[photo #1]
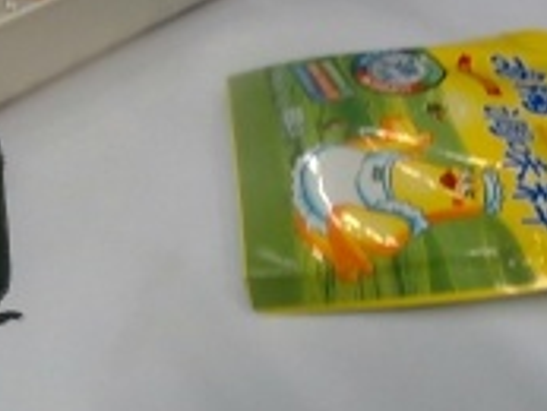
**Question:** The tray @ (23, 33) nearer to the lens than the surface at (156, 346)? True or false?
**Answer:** False.

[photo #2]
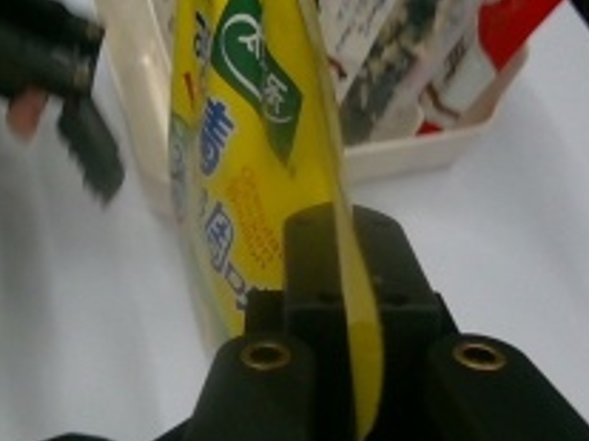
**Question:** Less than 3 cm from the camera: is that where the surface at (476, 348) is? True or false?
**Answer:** False.

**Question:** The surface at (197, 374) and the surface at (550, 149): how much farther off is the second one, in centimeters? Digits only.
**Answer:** 13.2

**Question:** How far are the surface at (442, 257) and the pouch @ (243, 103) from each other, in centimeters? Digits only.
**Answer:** 29.5

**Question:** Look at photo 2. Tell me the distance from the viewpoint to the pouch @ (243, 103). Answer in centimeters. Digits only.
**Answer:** 10.9

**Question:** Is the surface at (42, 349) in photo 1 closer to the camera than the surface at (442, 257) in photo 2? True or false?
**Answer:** True.

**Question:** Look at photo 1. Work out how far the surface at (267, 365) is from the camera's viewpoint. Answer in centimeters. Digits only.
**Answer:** 24.1

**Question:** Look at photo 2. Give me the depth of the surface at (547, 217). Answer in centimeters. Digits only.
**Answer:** 41.6

